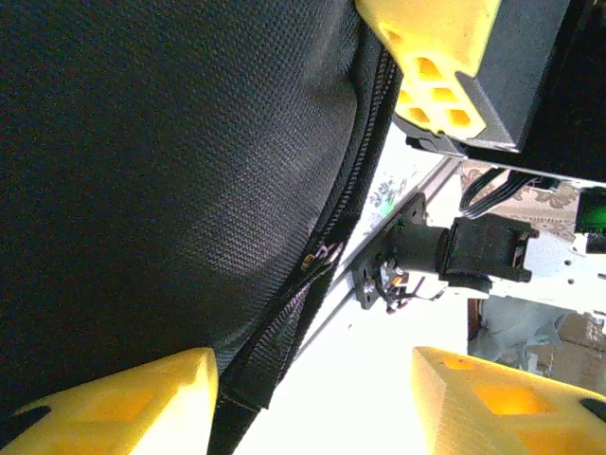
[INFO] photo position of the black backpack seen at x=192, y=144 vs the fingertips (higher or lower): Higher
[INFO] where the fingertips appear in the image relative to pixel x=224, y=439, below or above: Above
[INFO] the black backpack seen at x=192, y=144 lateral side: Left
